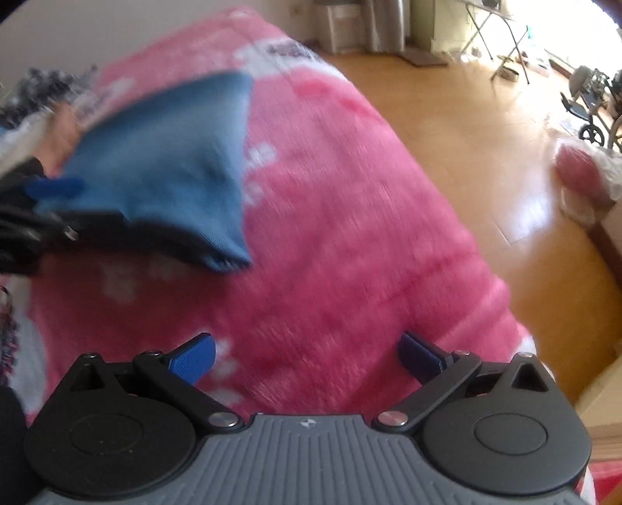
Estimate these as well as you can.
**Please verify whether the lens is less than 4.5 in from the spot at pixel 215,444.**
Yes

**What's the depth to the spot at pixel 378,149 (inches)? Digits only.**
8.8

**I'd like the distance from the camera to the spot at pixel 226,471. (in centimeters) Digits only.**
4.2

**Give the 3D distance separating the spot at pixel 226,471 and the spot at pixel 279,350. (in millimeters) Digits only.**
114

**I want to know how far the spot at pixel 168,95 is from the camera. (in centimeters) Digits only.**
25.6

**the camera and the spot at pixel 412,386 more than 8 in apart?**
No

